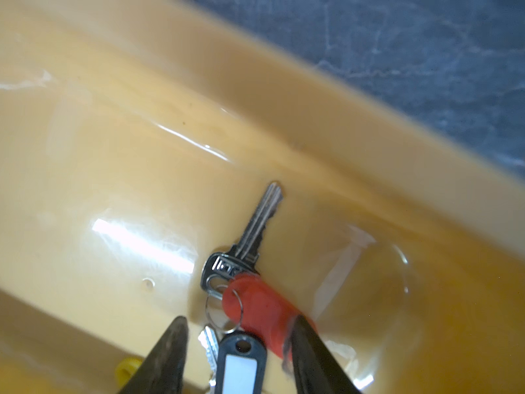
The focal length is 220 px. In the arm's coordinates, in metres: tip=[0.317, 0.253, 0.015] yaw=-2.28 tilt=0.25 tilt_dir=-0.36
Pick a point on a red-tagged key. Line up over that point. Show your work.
Red-tagged key: pixel (270, 312)
Going straight down, the gripper lands at: (240, 321)
Offset right in the picture ≈ 0.012 m
Offset up in the picture ≈ 0.005 m
Picture right, in the arm's axes = (cos(yaw), sin(yaw)) = (cos(-2.28), sin(-2.28)) = (-0.651, -0.759)
Picture up, in the arm's axes = (-sin(yaw), cos(yaw)) = (0.759, -0.651)
Move = offset right · picture right + offset up · picture up = 0.012 · (-0.651, -0.759) + 0.005 · (0.759, -0.651) = (-0.004, -0.012) m
Goal = tip + move = (0.317, 0.253) + (-0.004, -0.012) = (0.313, 0.241) m
Length of the move = √((-0.004)² + (-0.012)²) = 0.013 m
Lined up to begin with (within 0.02 m)? 0.013 < 0.02, so yes
